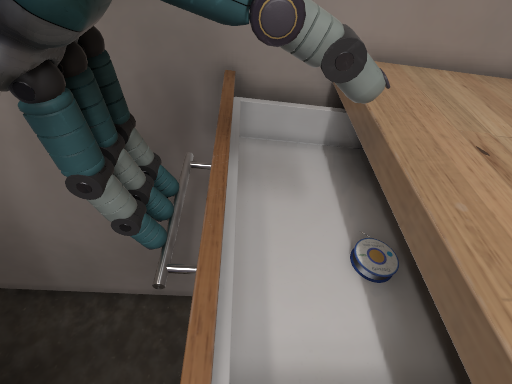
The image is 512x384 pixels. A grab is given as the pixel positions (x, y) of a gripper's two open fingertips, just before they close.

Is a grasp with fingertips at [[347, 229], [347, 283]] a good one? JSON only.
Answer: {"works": false, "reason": "slips"}

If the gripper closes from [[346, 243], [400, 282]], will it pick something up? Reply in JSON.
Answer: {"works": true}

